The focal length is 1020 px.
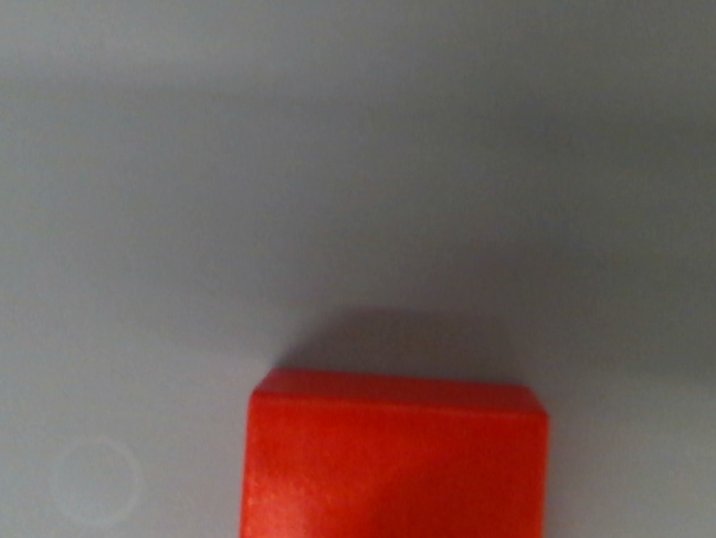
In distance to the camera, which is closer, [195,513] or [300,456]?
[300,456]

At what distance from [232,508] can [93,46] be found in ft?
0.263

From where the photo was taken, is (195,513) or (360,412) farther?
(195,513)

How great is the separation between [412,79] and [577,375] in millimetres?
56

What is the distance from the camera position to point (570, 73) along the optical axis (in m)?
0.166

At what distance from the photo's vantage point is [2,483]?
0.177 metres

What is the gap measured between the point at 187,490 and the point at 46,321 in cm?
3.7

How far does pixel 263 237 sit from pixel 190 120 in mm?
23

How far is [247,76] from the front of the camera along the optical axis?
16.9 cm

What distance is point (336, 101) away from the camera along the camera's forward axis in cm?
16.8

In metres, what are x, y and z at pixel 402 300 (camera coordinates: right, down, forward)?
(0.007, 0.005, 0.170)

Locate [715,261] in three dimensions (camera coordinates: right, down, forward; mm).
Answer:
(58, -1, 167)

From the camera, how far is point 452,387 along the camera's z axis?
166 mm

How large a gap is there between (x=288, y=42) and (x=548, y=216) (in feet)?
0.169

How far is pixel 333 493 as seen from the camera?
15.2 cm

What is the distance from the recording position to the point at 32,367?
0.574 feet

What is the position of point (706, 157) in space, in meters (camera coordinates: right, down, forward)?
(0.057, -0.018, 0.165)

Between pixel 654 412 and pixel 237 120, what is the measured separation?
0.084m

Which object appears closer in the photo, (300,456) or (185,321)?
(300,456)

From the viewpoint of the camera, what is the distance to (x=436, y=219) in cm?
16.9

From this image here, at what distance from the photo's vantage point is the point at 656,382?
16.9cm
